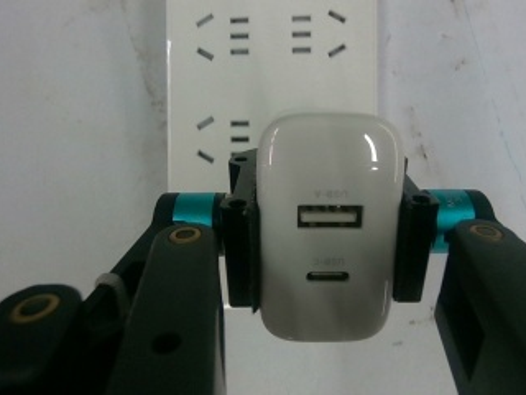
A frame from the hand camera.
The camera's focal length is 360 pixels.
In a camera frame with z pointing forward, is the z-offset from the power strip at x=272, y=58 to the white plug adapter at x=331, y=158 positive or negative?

negative

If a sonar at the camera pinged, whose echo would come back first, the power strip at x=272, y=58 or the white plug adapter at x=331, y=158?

the white plug adapter

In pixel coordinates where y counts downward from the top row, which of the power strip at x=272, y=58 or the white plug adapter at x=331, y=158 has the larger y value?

the white plug adapter

